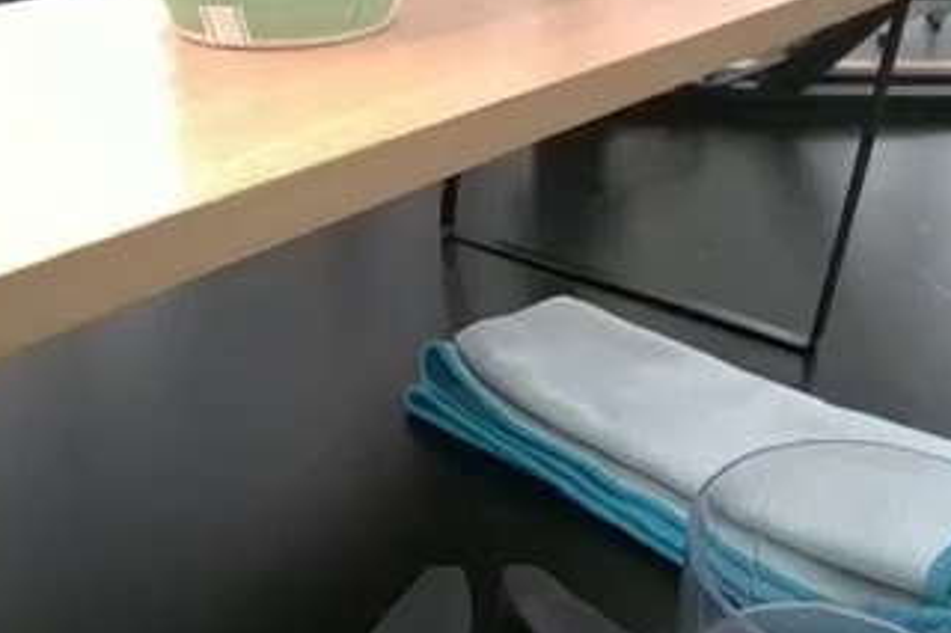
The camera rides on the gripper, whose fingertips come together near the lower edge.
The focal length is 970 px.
In the gripper's forward direction, the gap from the tips to the light-blue cloth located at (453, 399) measures ten inches.
